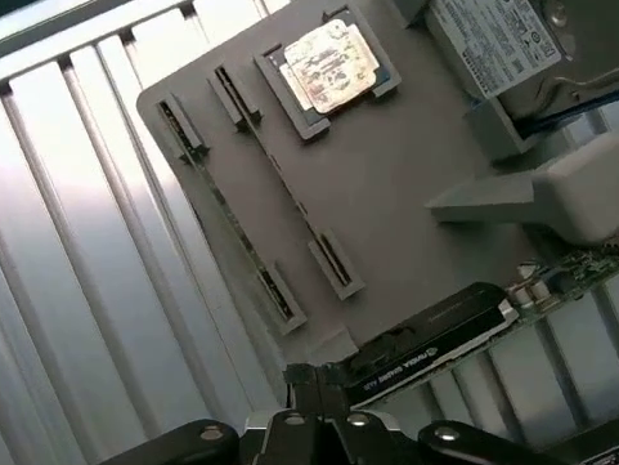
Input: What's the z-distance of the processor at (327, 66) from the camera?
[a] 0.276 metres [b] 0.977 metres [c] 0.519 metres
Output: a
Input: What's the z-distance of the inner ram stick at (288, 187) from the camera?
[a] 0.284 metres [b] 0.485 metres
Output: a
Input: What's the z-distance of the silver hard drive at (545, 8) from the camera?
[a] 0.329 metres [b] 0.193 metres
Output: b
